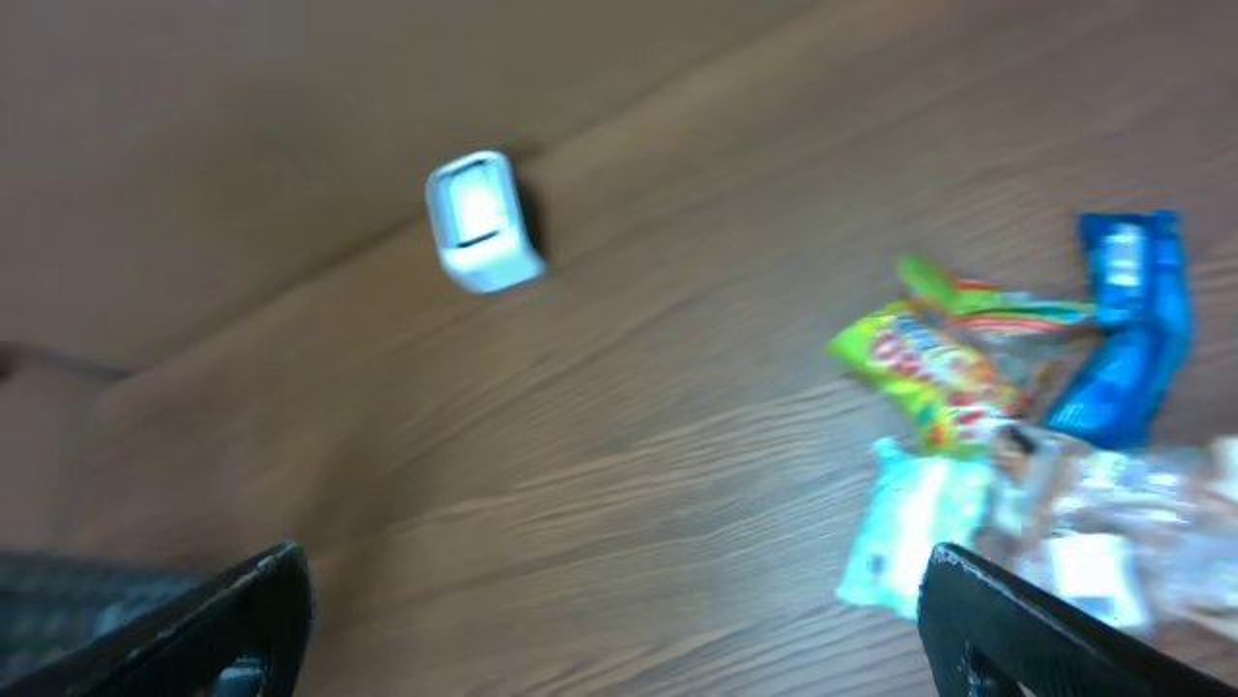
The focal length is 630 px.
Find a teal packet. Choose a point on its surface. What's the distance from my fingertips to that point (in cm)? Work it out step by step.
Where the fingertips would meet: pixel (612, 576), depth ≈ 9.5 cm
Teal packet: pixel (931, 494), depth ≈ 42.7 cm
Forward = object depth − fingertip depth = 42.7 − 9.5 = 33.2 cm
Right of the fingertips ≈ 21.8 cm
Down from the fingertips ≈ 6.7 cm
Distance = √(forward² + right² + down²) = √(33.2² + 21.8² + 6.7²) = 40.3 cm
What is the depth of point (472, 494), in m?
0.628
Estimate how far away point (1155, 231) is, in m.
0.401
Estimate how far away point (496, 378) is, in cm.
66.4
